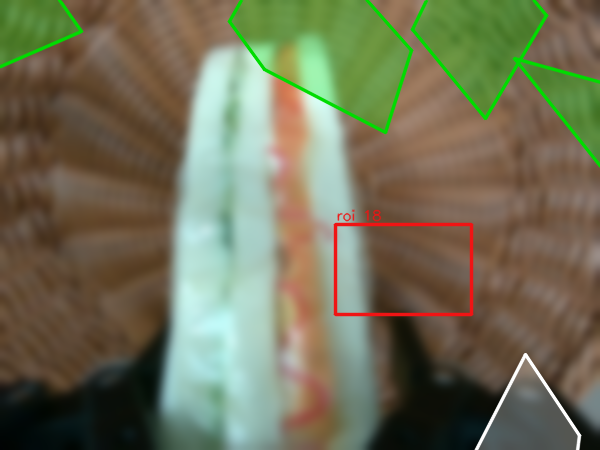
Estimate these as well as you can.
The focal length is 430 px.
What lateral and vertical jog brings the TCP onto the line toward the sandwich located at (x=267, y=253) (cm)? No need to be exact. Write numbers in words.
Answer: zero centimetres to the left and four centimetres up
